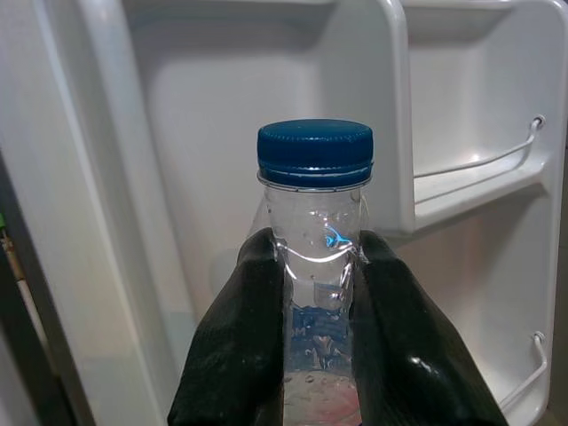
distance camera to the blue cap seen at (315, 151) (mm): 76
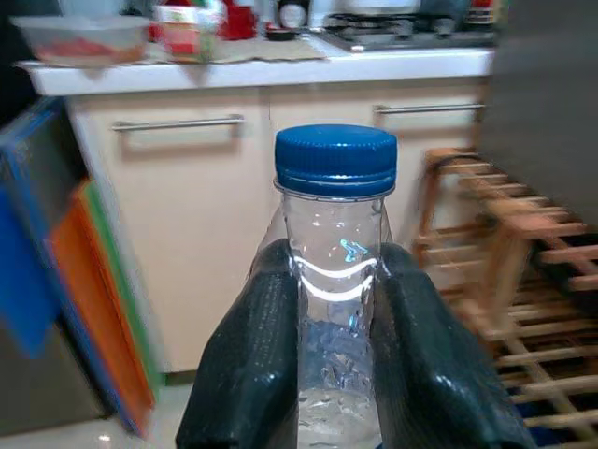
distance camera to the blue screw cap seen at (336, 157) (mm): 75
